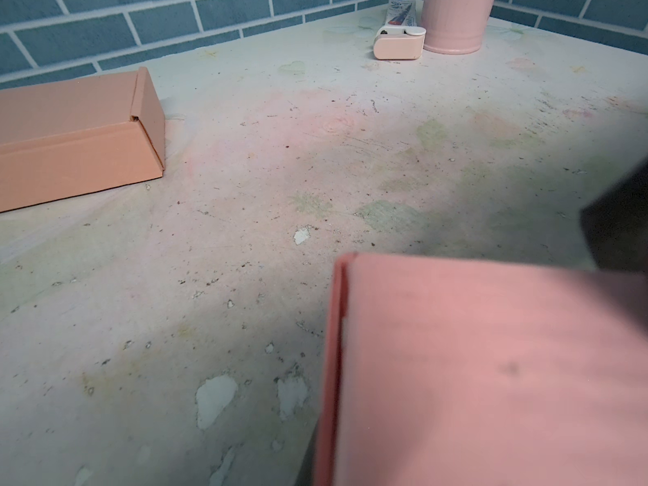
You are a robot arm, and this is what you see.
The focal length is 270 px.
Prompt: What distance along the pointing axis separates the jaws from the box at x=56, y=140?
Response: About 5.8 inches.

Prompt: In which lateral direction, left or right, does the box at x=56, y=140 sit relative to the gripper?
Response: Left, I think.

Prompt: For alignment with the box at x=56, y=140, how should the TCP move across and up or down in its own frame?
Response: You'd move 7.6 inches left and 2.9 inches up.

